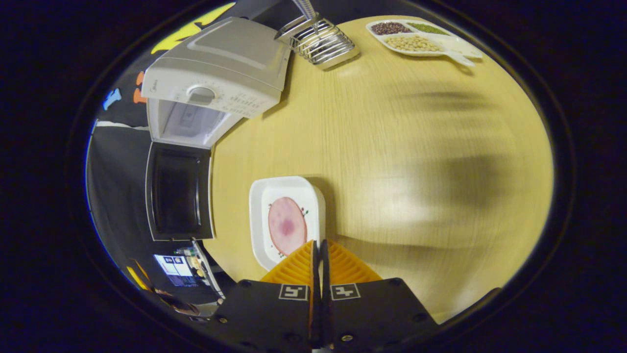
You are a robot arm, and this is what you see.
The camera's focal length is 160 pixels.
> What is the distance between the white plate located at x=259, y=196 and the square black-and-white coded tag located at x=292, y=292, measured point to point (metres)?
A straight line from the white plate located at x=259, y=196 to the square black-and-white coded tag located at x=292, y=292 would be 0.184 m long.
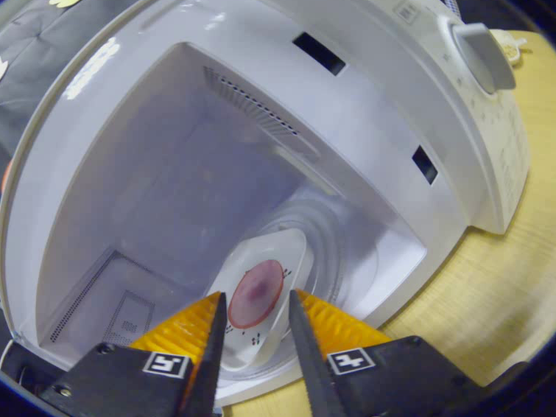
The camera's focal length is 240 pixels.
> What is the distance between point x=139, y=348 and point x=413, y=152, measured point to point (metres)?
A straight line from point x=139, y=348 to point x=413, y=152 would be 0.157 m long.
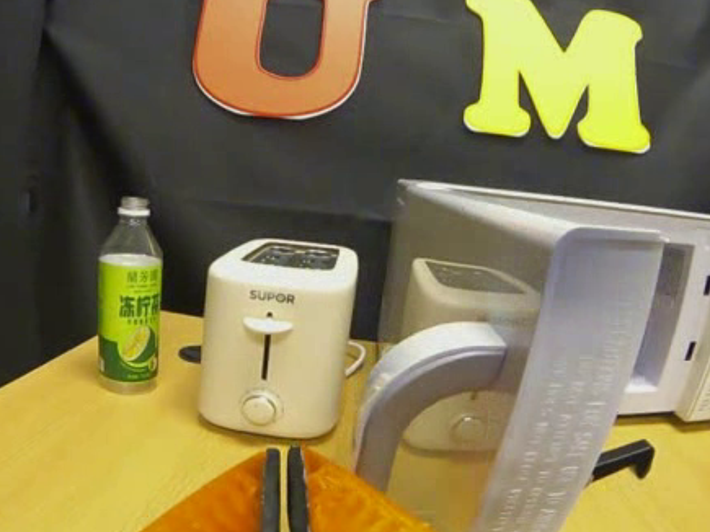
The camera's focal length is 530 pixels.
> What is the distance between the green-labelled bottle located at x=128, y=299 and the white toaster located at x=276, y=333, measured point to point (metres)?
A straight line from the green-labelled bottle located at x=128, y=299 to the white toaster located at x=276, y=333 would be 0.152 m long.
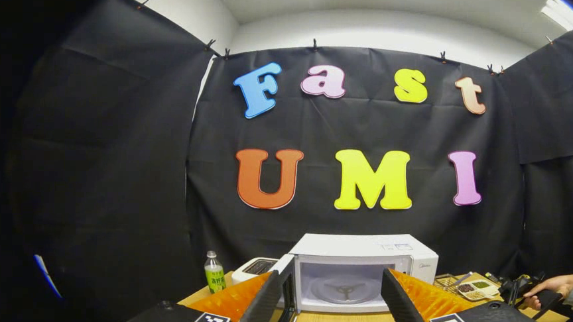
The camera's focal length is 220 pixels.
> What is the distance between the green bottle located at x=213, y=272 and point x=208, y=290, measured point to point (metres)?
A straight line from the green bottle located at x=213, y=272 to point x=208, y=290 would be 0.181 m long.
